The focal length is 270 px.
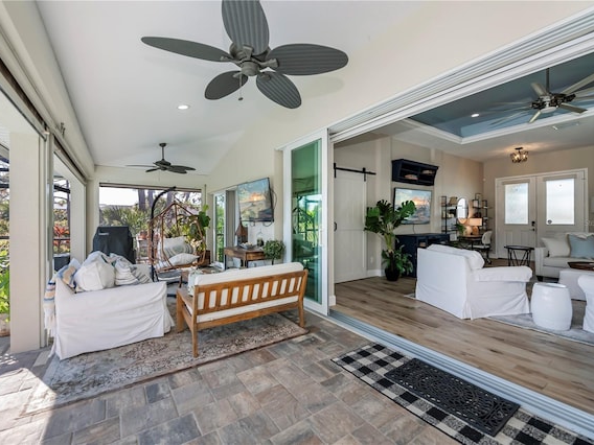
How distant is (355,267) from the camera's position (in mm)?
5566

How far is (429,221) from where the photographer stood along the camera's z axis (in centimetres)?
680

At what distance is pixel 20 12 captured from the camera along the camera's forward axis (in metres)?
1.61

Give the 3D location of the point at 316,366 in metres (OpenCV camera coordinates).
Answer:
(0.17, 1.30, 2.42)

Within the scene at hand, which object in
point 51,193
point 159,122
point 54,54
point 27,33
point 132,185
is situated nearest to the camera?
point 27,33

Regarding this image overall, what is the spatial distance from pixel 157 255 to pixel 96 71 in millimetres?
4192

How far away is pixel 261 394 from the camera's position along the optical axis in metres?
2.02

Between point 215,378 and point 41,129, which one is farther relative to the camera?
point 41,129

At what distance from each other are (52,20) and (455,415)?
423cm

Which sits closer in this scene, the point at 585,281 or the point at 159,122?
the point at 585,281

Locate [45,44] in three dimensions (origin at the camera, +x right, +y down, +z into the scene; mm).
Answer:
(-2083, -1473, 2118)

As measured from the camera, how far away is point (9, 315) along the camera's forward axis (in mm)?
2685

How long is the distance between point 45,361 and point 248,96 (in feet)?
13.3

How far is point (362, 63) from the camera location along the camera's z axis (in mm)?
3067

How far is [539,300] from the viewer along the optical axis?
318cm

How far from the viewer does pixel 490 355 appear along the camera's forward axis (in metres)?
2.54

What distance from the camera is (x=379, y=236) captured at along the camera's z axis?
19.4 feet

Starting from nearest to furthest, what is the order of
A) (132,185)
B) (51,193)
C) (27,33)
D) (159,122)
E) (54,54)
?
(27,33) < (54,54) < (51,193) < (159,122) < (132,185)

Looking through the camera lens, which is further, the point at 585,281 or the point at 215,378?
the point at 585,281

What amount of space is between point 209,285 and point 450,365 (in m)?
2.29

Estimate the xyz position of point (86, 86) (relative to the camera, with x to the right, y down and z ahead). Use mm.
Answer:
(-2479, -1600, 3026)

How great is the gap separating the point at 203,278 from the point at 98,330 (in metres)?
1.20

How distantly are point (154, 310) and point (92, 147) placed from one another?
13.9ft
